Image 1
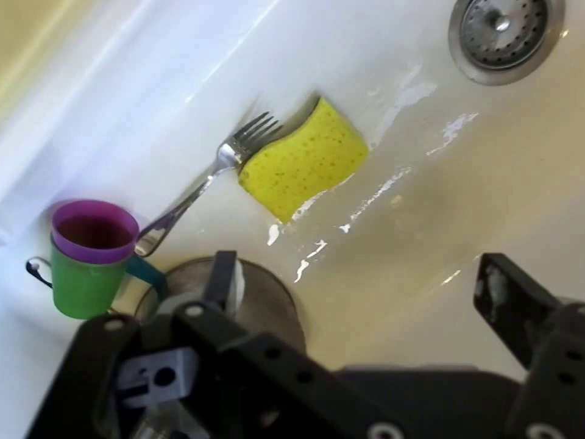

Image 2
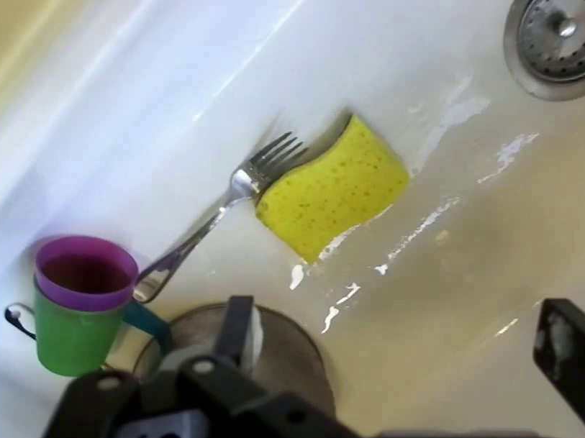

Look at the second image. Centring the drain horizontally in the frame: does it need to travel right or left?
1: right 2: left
2: left
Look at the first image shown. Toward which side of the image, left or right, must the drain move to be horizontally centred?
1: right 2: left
2: left
